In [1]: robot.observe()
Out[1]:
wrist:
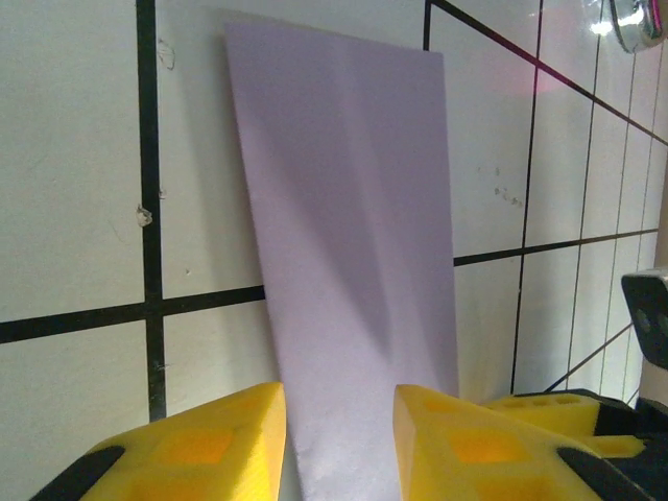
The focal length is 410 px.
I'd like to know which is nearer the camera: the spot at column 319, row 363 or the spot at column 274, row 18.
the spot at column 274, row 18
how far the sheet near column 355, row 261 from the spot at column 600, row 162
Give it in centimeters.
about 27.4 cm
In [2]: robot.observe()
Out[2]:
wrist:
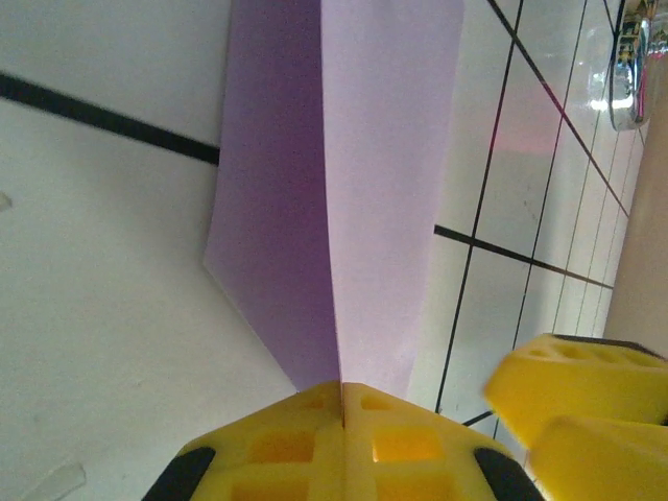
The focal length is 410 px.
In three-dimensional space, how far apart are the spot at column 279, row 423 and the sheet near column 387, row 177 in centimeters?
about 9.2 cm
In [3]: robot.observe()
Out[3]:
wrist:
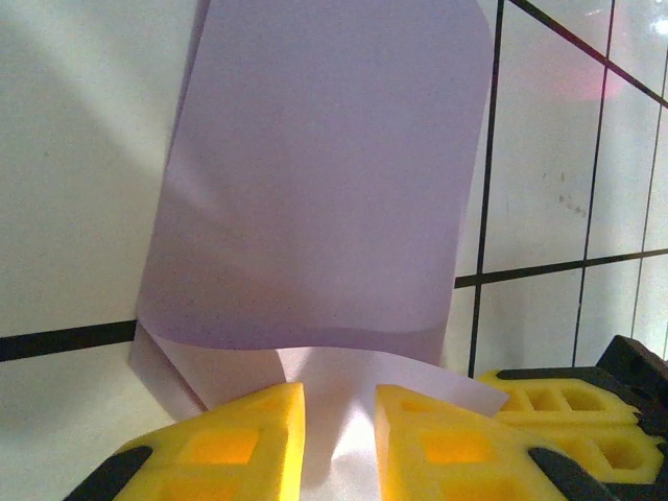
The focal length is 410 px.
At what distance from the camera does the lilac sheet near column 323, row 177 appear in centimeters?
about 10.2 cm
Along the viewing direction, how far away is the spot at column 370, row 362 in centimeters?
about 11.0 cm
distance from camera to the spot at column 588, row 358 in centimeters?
about 23.4 cm
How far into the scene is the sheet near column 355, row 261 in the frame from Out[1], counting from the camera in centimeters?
about 13.7 cm
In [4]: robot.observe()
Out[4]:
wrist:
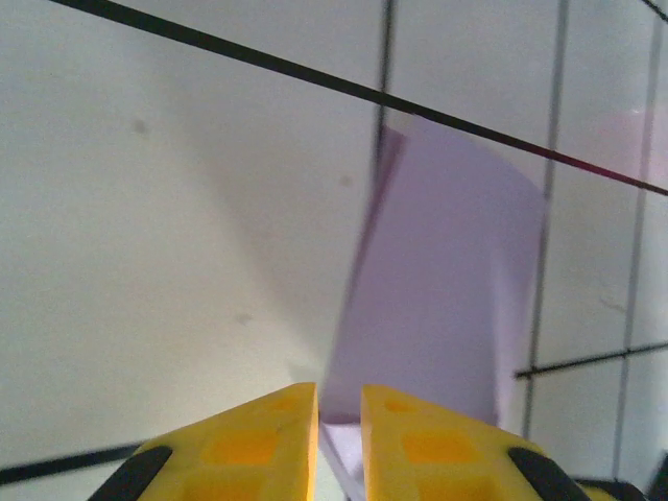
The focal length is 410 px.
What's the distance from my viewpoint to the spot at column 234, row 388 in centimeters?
about 11.1 cm
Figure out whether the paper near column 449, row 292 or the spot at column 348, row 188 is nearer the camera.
the spot at column 348, row 188
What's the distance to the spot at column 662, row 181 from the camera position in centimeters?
about 25.6 cm
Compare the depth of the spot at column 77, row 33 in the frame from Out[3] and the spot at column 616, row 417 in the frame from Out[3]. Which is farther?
the spot at column 616, row 417 in the frame from Out[3]
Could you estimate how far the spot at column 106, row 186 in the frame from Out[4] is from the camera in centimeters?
about 9.1 cm
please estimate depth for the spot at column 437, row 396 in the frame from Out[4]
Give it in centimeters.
about 15.5 cm
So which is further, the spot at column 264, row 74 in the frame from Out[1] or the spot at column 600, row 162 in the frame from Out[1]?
the spot at column 600, row 162 in the frame from Out[1]
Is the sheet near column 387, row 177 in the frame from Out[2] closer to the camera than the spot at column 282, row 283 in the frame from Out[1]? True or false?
false
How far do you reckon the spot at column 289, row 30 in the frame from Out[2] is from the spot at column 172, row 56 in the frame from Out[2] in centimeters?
about 3.2 cm
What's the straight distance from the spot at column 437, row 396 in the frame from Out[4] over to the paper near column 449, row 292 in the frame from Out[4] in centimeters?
about 3.9 cm
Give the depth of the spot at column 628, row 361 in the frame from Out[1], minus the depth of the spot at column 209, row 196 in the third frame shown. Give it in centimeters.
36.8 cm
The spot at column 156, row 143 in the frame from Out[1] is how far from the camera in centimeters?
about 9.0 cm
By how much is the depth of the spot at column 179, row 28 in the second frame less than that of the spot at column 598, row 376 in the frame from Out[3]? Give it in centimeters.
5.7 cm
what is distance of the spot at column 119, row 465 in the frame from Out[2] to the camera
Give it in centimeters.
about 8.8 cm
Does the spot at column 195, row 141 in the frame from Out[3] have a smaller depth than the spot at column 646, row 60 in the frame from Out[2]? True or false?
true
